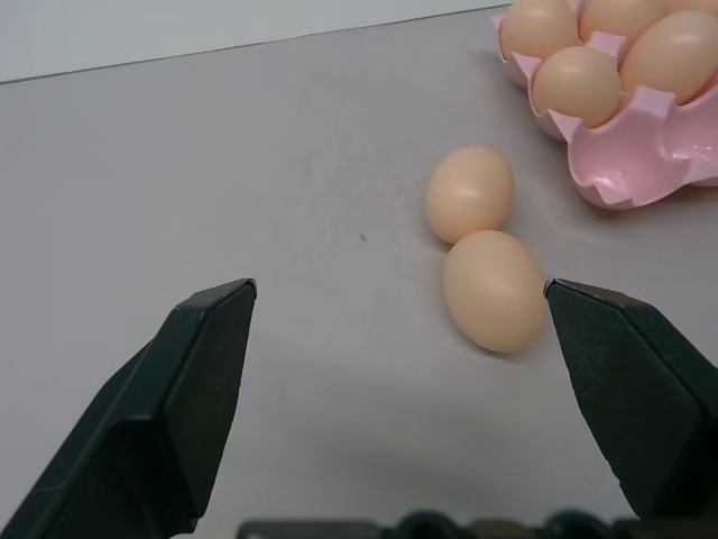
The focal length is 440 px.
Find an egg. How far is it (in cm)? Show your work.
Pixel: (495, 300)
Edges: (495, 231), (495, 350)
Size in the image = 350 - 231 = 119 px
Real size ≈ 4.7 cm
Distance from the camera = focal length × real size / size in the image = 440 × 4.7 / 119 = 17.4 cm
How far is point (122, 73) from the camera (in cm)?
27.9
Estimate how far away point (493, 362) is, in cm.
16.9
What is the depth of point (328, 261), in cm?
20.2
